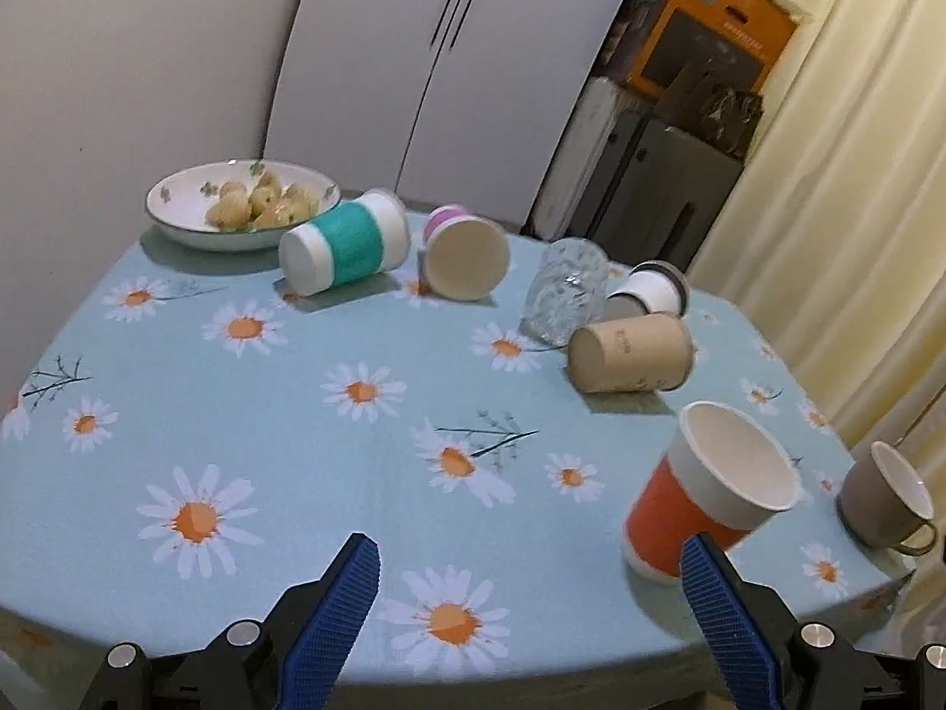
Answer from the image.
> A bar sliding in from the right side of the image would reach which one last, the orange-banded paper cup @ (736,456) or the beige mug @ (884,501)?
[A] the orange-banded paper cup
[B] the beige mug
A
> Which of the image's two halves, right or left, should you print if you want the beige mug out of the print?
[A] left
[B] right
A
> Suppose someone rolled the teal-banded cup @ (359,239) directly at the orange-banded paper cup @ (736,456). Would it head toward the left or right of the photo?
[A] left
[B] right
B
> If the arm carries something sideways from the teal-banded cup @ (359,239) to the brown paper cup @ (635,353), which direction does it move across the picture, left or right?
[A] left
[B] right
B
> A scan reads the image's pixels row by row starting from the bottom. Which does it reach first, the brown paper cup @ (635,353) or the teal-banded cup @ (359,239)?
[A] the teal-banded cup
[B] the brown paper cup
B
